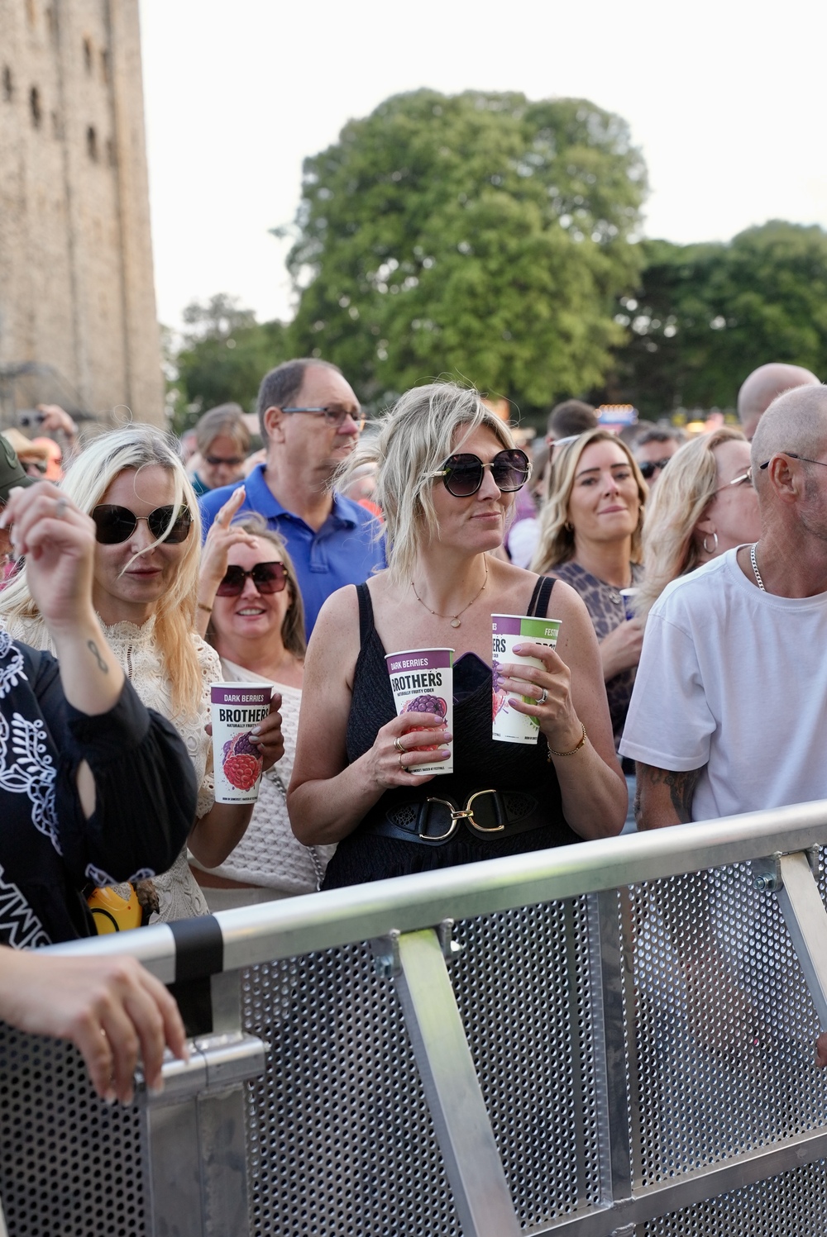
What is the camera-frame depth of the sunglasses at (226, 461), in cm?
591.0
